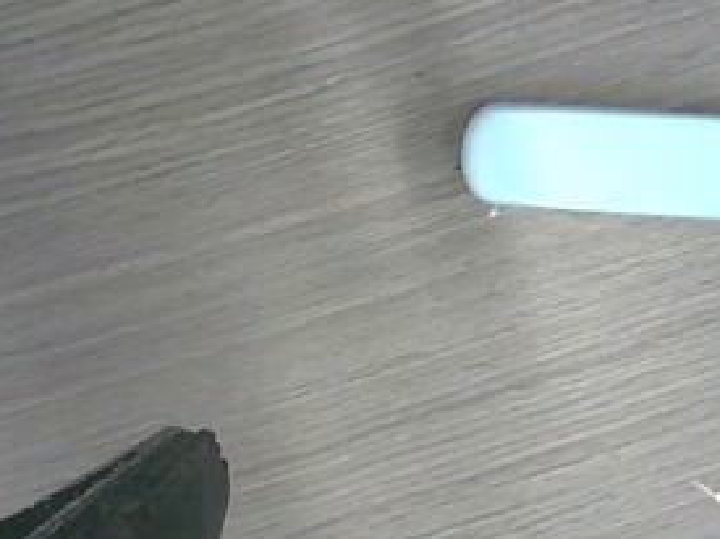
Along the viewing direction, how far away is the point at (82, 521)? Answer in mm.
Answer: about 109mm
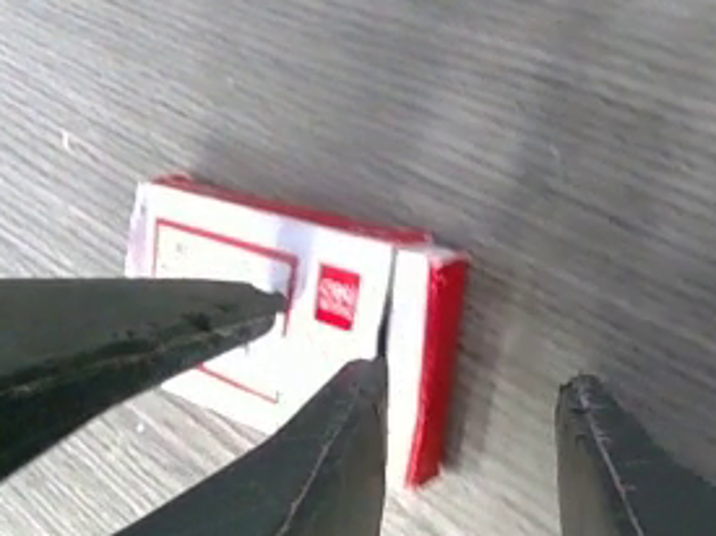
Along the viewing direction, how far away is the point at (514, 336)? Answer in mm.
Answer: about 158mm
